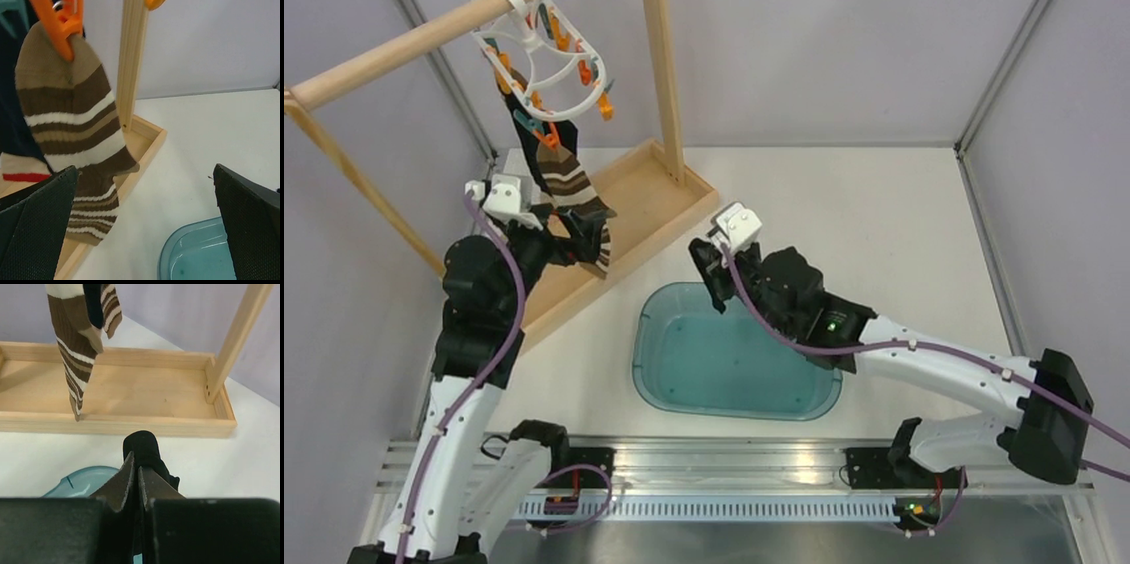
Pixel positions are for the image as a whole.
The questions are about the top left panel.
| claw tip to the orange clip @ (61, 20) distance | 11cm |
